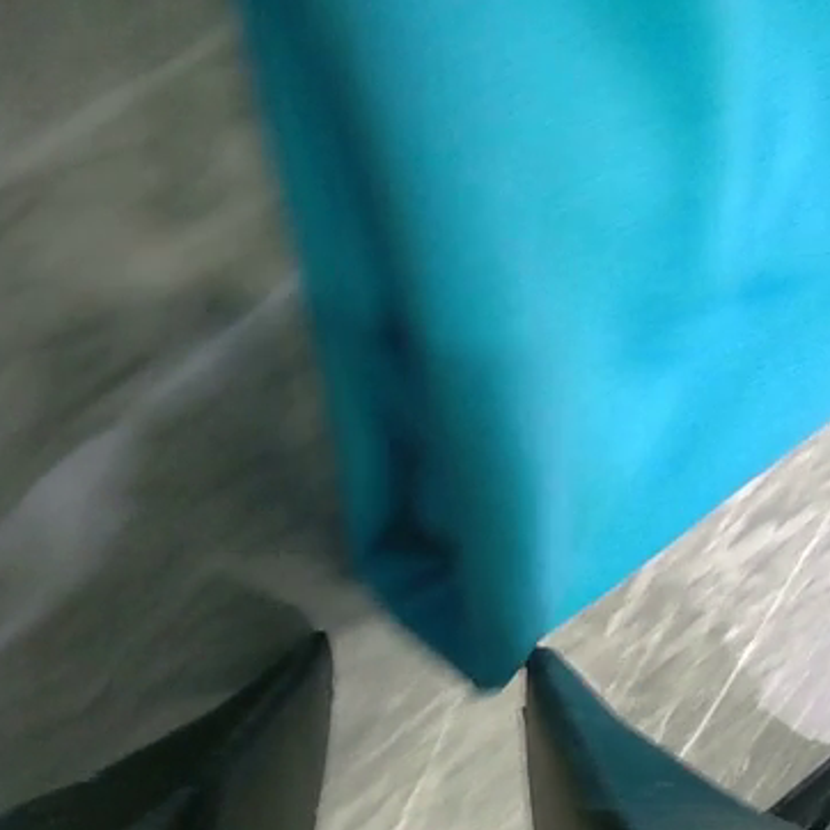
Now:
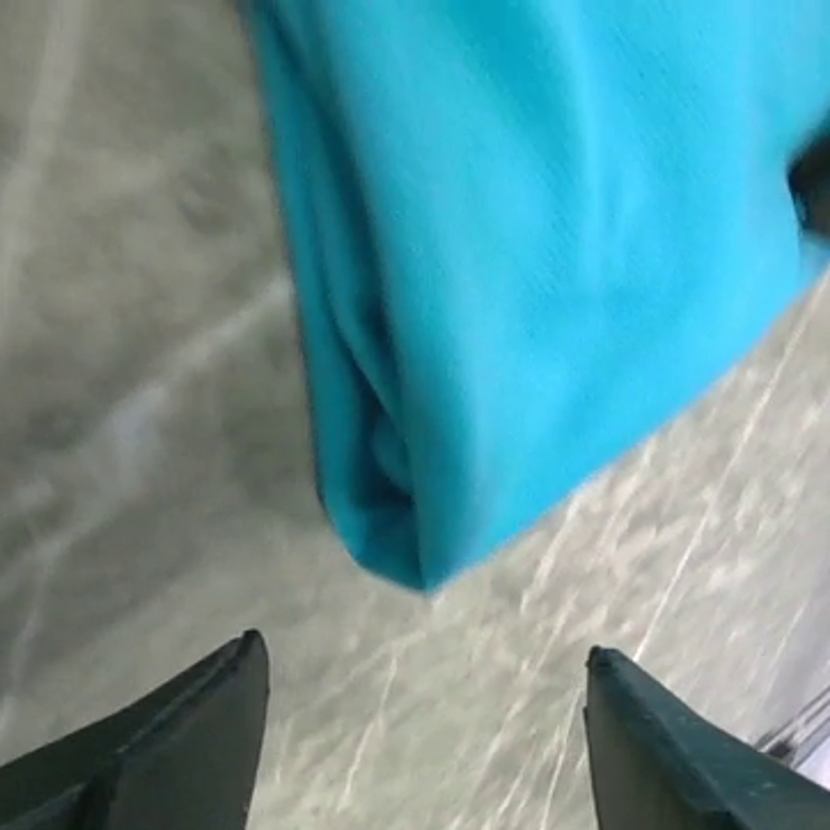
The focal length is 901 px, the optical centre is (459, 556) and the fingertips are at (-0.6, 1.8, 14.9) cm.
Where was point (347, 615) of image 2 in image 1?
[388, 674]
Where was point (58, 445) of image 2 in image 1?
out of view
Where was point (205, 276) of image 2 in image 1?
[165, 285]
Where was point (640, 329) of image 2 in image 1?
[789, 321]
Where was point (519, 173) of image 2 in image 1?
[627, 132]
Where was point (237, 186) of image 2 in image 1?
[210, 154]
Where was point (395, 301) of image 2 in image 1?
[423, 314]
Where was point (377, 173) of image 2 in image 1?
[397, 133]
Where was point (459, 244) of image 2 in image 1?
[522, 236]
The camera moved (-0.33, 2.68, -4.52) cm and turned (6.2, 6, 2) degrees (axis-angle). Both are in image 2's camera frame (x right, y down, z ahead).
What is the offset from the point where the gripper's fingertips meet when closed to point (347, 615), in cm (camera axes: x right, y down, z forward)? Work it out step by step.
Same point in image 1: (388, 674)
Lens distortion: small
With the camera's turn undone = (388, 674) rotated by (-6.2, -6, -2) degrees = (295, 782)
Parallax in y = 782 − 615 = 167 px
Pixels from centre = 782 − 556 = 226 px
Depth = (focal length × move down − pixels from centre × move ahead) ÷ parallax = (901 × 2.68 − 226 × (-4.52)) ÷ 167 = (2414.68 − (-1021.52)) ÷ 167 = 3436.2 ÷ 167 = 20.6 cm
Right of the camera = (x − centre x) × depth ÷ focal length = (347 − 459) × 20.6 ÷ 901 = -2.6 cm
Down from the camera = (y − centre y) × depth ÷ focal length = (615 − 556) × 20.6 ÷ 901 = 1.3 cm
From the fingertips = (right, down, depth) − fingertips = (-2.6, 1.3, 20.6) − (-0.6, 1.8, 14.9) = (-2.0, -0.5, 5.7) cm
Between the fingers? no
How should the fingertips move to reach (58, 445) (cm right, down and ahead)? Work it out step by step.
Same point in image 1: out of view, so can't triangulate
Estimated depth ≈ 13.7 cm
Right of the camera = (x − centre x) × depth ÷ focal length = (58 − 459) × 13.7 ÷ 901 = -6.1 cm
Down from the camera = (y − centre y) × depth ÷ focal length = (445 − 556) × 13.7 ÷ 901 = -1.7 cm
From the fingertips = (right, down, depth) − fingertips = (-6.1, -1.7, 13.7) − (-0.6, 1.8, 14.9) = (-5.5, -3.5, -1.2) cm
Between the fingers? no
